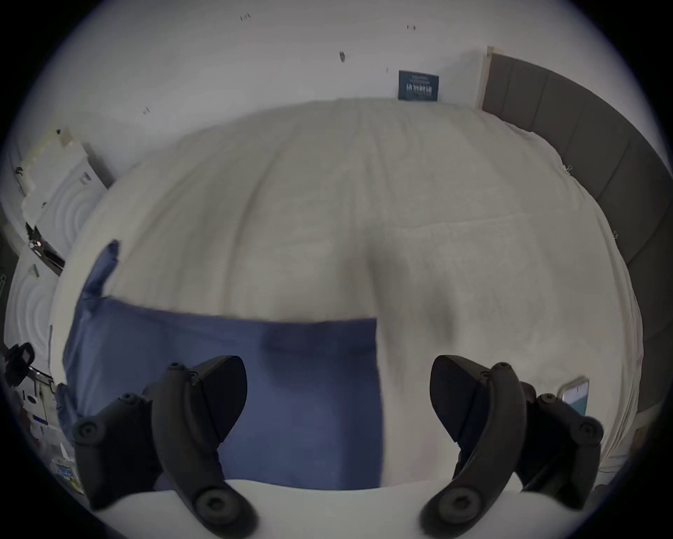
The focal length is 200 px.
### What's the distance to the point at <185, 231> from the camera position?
It's about 0.233 meters away.

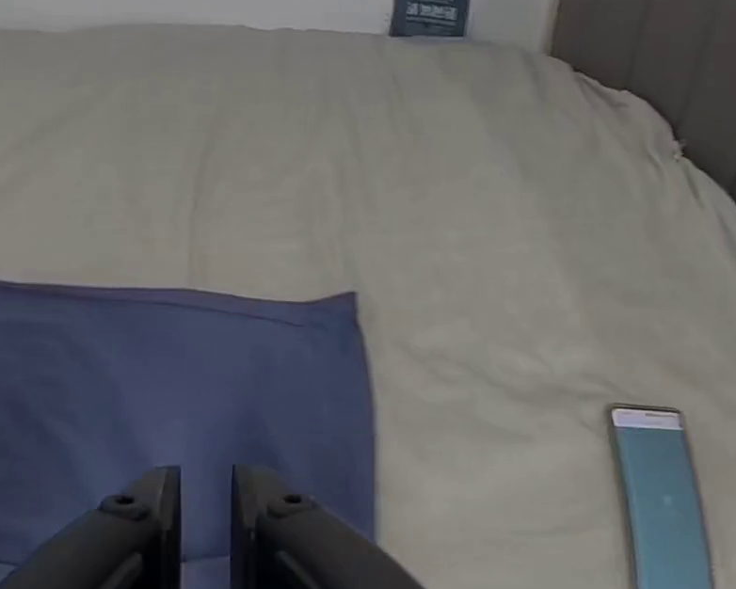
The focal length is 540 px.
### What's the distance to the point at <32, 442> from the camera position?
It's about 0.293 meters away.

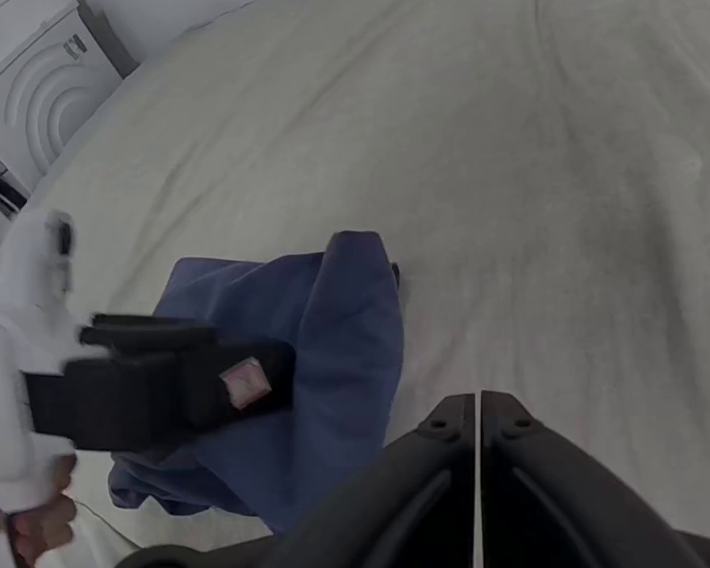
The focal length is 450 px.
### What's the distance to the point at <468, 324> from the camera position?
It's about 0.249 meters away.

